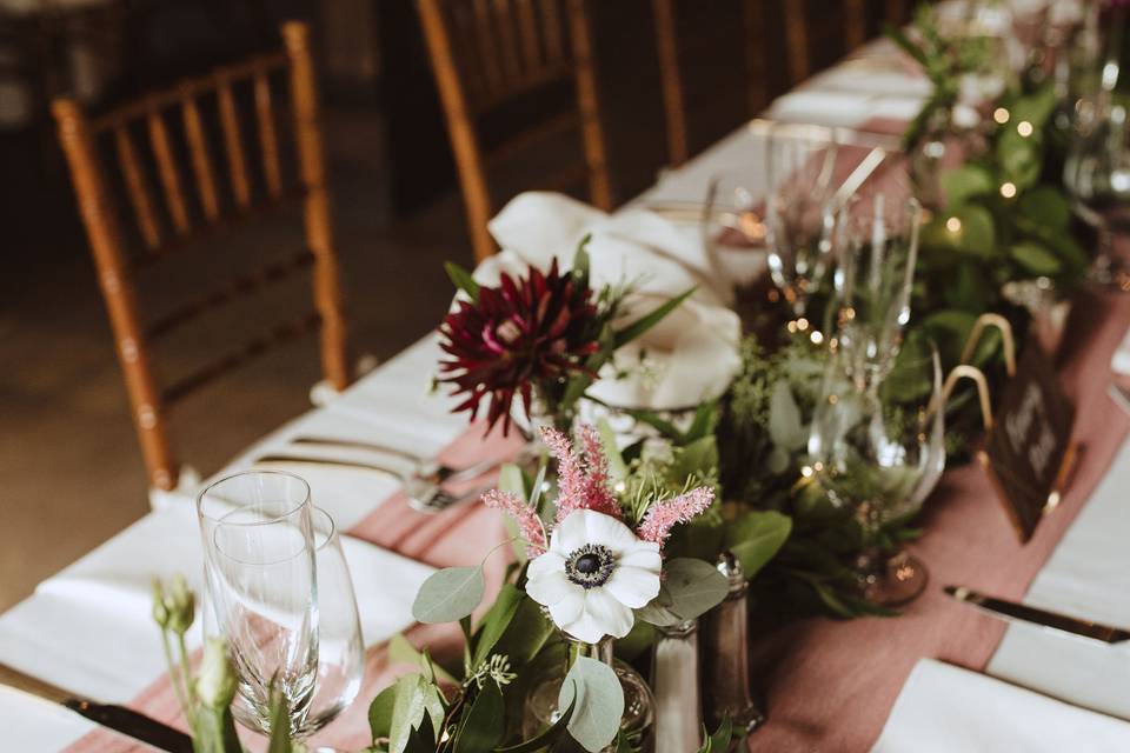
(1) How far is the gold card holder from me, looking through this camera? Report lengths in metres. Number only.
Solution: 1.41
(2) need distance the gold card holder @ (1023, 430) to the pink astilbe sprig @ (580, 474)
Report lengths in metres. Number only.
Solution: 0.50
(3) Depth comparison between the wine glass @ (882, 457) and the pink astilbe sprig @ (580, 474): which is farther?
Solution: wine glass
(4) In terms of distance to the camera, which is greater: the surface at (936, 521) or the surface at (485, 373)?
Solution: surface at (936, 521)
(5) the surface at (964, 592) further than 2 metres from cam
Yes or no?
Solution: no
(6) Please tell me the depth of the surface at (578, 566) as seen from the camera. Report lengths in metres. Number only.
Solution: 1.02
